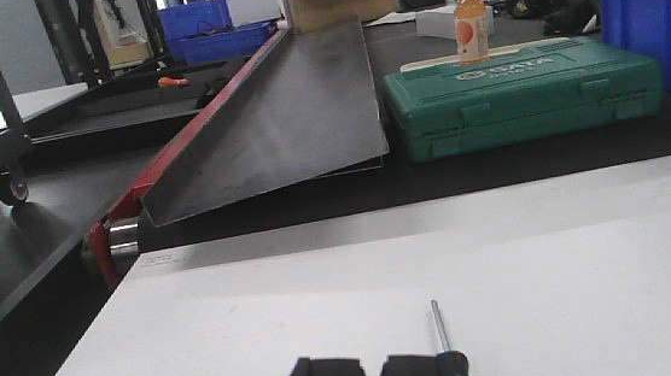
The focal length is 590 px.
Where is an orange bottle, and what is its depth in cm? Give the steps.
Pixel: (471, 11)
Endpoints: (455, 24), (486, 23)
Span in pixels = √((486 − 455)² + (24 − 23)²) = 31 px
Physical span ≈ 6.2 cm
Depth = focal length × physical span / span in pixels = 590 × 6.2 / 31 = 118.0 cm
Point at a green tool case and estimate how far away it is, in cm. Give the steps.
Pixel: (561, 86)
Endpoints: (395, 119), (660, 65)
Span in pixels = √((660 − 395)² + (119 − 65)²) = 270 px
Physical span ≈ 34.0 cm
Depth = focal length × physical span / span in pixels = 590 × 34.0 / 270 = 74.3 cm
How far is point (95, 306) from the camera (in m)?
0.806
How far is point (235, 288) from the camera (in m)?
0.641
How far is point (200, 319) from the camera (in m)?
0.593
